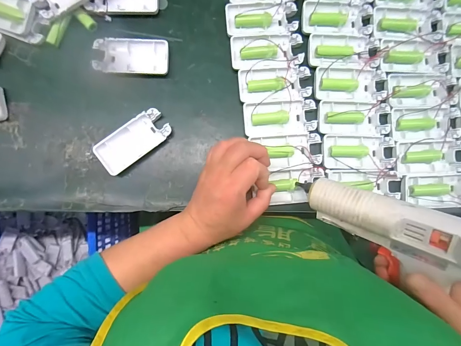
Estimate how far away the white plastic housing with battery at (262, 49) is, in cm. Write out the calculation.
Endpoints: (230, 48), (302, 42)
True size ~ 9.6 cm
Apparent size = sqrt((302 - 230)**2 + (48 - 42)**2) = 72 px
Focal length ~ 260 px
Depth = focal length * true size / apparent size = 260 * 9.6 / 72 = 34.7 cm
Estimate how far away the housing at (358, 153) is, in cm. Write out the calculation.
Endpoints: (323, 156), (395, 159)
True size ~ 9.6 cm
Apparent size = sqrt((395 - 323)**2 + (159 - 156)**2) = 72 px
Depth = focal length * true size / apparent size = 260 * 9.6 / 72 = 34.7 cm
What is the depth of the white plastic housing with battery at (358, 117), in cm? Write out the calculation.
Endpoints: (318, 122), (389, 125)
True size ~ 9.6 cm
Apparent size = sqrt((389 - 318)**2 + (125 - 122)**2) = 71 px
Depth = focal length * true size / apparent size = 260 * 9.6 / 71 = 35.2 cm
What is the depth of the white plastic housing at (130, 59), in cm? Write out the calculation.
Endpoints: (91, 60), (168, 64)
True size ~ 10.0 cm
Apparent size = sqrt((168 - 91)**2 + (64 - 60)**2) = 77 px
Depth = focal length * true size / apparent size = 260 * 10.0 / 77 = 33.8 cm
